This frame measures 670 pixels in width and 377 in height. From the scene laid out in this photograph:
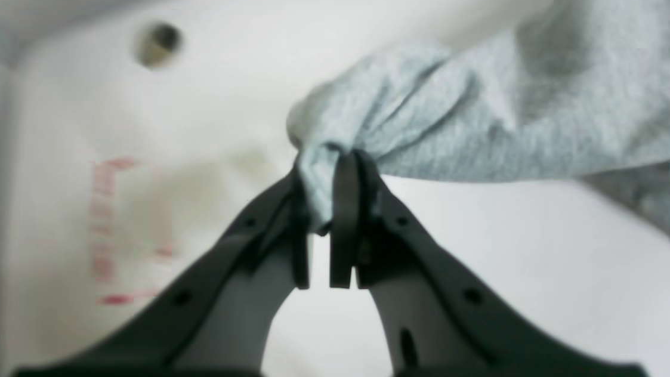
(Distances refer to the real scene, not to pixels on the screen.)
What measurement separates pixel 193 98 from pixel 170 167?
0.328 feet

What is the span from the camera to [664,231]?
24.7 cm

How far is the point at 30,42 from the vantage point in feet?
1.542

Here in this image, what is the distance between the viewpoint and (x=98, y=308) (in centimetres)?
34.9

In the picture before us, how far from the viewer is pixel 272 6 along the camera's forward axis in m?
0.444

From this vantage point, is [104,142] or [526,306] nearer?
[526,306]

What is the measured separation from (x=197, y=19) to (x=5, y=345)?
0.481 m

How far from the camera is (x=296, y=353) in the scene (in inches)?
11.49

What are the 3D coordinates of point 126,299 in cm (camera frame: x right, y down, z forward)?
(-22.5, 12.0, 34.4)

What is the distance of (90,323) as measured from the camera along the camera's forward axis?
1.131ft

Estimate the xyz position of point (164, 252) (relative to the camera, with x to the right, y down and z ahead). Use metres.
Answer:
(-0.189, 0.070, 0.354)

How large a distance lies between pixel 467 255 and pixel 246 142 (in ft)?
0.872

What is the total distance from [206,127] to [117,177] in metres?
0.130

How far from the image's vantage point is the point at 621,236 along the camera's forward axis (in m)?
0.254

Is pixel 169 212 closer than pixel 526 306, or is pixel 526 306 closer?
pixel 526 306

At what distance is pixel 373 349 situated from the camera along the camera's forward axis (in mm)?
276

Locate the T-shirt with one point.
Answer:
(479, 115)

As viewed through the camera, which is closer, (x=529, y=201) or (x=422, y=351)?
(x=422, y=351)
